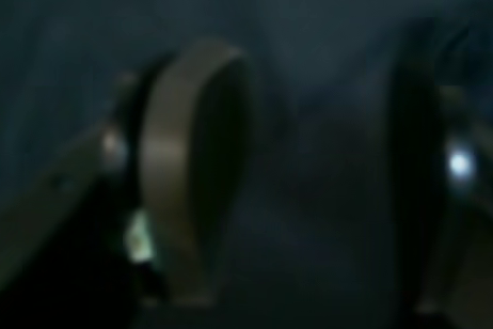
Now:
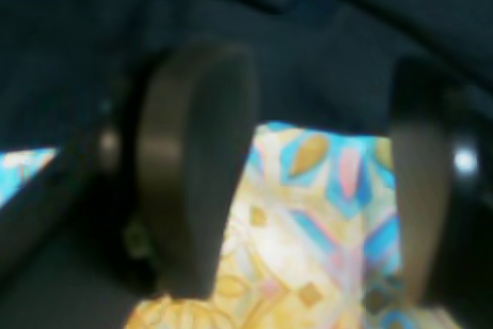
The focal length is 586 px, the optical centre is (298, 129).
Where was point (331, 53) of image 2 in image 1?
out of view
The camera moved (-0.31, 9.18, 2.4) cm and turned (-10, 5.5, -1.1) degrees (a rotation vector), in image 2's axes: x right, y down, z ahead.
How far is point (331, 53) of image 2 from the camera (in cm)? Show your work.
Match in image 1: out of view, so can't triangulate
Depth ~ 20.8 cm
